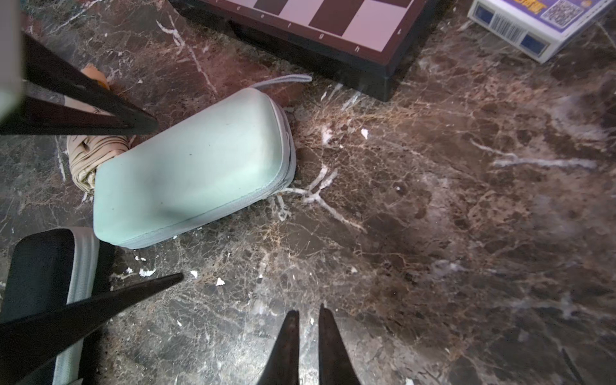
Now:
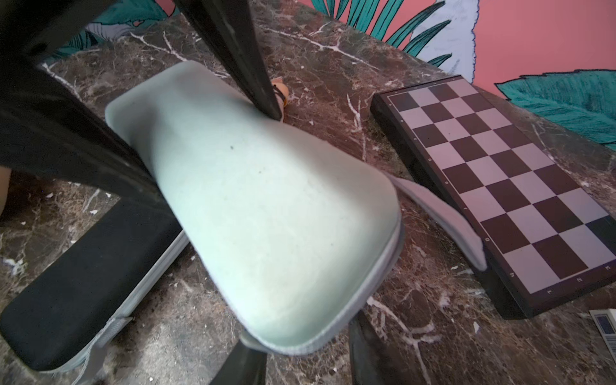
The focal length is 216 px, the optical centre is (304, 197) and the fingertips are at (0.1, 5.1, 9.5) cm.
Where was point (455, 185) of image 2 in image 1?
[271, 11]
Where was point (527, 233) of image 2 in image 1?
out of view
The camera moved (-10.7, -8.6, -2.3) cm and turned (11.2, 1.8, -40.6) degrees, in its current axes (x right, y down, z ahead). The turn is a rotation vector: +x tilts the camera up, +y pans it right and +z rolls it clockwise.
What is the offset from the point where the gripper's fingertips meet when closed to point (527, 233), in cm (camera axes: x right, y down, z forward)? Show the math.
Match in image 1: out of view, so can't triangulate
Estimated depth ≈ 21.0 cm
Right of the camera ≈ 21.7 cm
Down from the camera ≈ 3.2 cm
From the fingertips = (right, down, depth) − fingertips = (21.7, 3.2, 21.0) − (0.1, 5.1, 9.5) = (21.6, -1.9, 11.5) cm
Between the fingers? no
